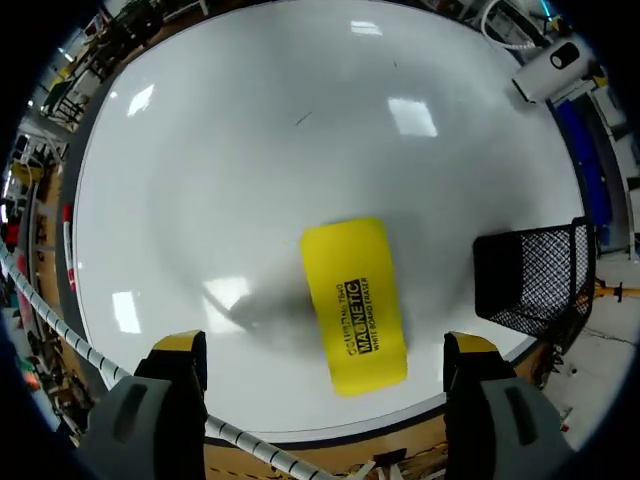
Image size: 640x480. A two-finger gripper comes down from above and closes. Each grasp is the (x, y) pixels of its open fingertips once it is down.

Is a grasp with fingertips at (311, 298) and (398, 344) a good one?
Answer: No

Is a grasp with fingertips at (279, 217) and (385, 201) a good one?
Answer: No

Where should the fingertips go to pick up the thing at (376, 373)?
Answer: [[301, 321], [404, 296]]

